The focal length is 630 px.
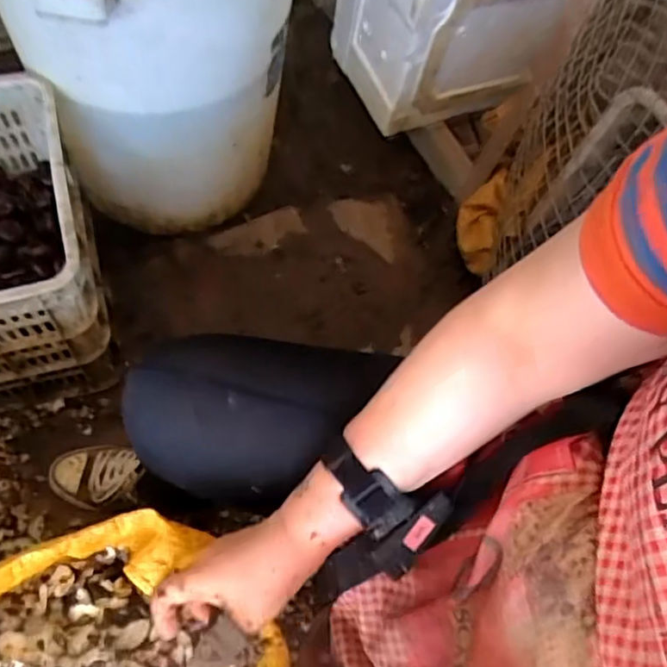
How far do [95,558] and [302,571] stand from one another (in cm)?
21.3

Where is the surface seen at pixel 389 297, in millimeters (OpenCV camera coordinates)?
(83, -51, 1080)

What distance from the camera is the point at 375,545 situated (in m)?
0.440

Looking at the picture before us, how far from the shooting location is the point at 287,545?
1.372 feet

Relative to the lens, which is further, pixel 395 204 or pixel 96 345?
pixel 395 204

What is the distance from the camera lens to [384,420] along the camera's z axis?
0.419 metres

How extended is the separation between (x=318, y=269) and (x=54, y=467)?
21.25 inches

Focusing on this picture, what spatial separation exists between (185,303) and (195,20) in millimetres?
446

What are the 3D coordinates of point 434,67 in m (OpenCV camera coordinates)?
(0.152, -0.421, 1.100)

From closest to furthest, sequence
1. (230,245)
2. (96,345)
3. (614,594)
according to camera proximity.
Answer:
1. (614,594)
2. (96,345)
3. (230,245)

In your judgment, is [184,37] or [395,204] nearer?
[184,37]

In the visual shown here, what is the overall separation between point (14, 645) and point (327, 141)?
1.050 meters

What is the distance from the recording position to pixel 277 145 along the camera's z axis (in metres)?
1.266

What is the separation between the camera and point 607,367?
0.381 m

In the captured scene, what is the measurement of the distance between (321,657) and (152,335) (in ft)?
2.003

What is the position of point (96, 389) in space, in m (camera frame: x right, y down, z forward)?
(-0.373, 0.090, 0.930)

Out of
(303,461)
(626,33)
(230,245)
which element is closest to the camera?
(303,461)

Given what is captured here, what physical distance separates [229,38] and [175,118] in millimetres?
137

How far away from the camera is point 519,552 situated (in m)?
0.373

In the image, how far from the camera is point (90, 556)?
0.511 meters

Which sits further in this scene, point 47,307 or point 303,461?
point 47,307

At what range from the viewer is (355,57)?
1.217 m

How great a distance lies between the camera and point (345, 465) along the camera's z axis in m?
0.422
